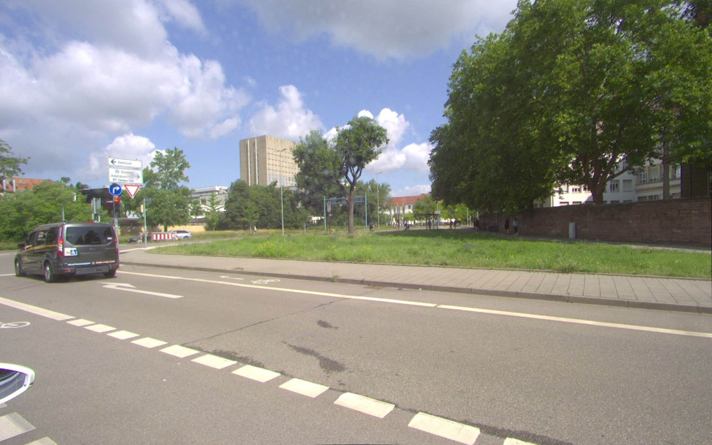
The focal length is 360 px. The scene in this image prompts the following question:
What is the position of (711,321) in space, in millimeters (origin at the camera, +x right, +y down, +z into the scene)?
(5799, 1450, 5951)

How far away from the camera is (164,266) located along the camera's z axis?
51.3ft

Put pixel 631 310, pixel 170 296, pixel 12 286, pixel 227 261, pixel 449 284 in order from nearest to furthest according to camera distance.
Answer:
pixel 631 310, pixel 170 296, pixel 449 284, pixel 12 286, pixel 227 261

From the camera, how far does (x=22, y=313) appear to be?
678cm

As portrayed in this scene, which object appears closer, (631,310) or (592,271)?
(631,310)

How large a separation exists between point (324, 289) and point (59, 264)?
8237 mm

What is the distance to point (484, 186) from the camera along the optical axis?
3575cm

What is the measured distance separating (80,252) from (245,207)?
68.1 metres

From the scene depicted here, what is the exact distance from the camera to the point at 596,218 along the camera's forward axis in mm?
23979

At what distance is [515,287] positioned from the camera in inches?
336

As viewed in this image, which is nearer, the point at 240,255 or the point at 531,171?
the point at 240,255

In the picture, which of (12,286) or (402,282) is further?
(12,286)

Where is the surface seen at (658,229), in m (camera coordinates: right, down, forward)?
(15.97, 0.00, 19.27)

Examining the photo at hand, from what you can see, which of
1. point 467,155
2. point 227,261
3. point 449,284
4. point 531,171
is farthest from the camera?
point 467,155

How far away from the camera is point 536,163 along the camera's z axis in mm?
27905

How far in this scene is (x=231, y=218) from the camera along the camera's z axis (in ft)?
249

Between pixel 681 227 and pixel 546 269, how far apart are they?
13073 millimetres

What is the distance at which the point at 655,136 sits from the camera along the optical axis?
21.7 m

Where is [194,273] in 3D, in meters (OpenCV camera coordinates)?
(-5.82, 1.53, 13.13)

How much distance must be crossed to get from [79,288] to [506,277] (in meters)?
11.5

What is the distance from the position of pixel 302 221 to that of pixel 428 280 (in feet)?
224

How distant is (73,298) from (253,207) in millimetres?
70873

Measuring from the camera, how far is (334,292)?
8943 millimetres
